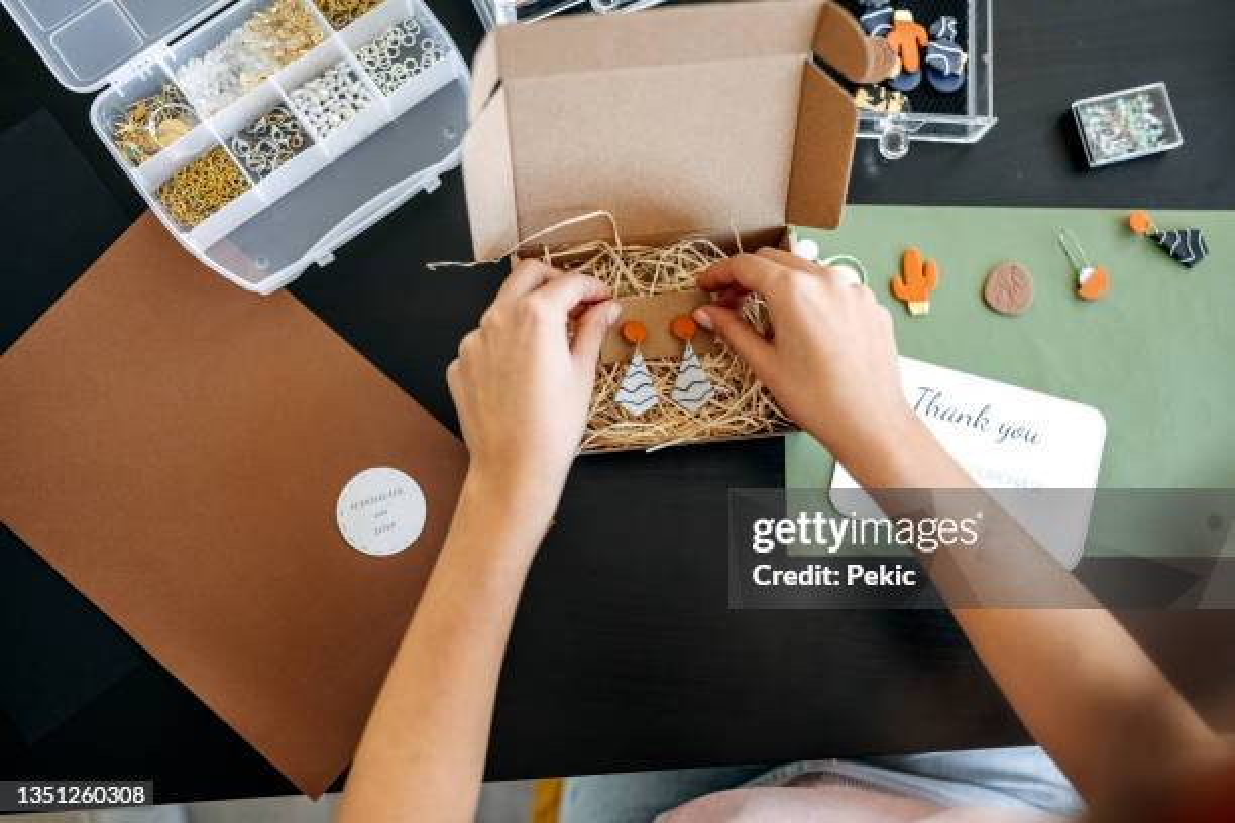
What distance separates the small plastic container at column 1127, row 124 from the spot at column 184, row 456? Round it. Spell it out.
Twenty-three inches
Distance, the white card at column 1007, row 450 to the spot at column 93, row 33? Round it. Spell it out.
Twenty-three inches
How far does the white card at column 1007, row 450 lie from the point of view of this shot? Round it. Spell it out.
Thirty-one inches
Camera distance of the small plastic container at column 1127, row 124? Round it. Spell it out.
Thirty-two inches
Estimate how far from the lens the spot at column 138, row 237 is. Round it. Spell it out.
Thirty-one inches
What is the distance between the camera and the spot at column 184, row 456? Round it. Spell it out.
Thirty inches
What distance is the spot at column 93, row 33 from the camera at? Round it. Spell it out.
Thirty-one inches
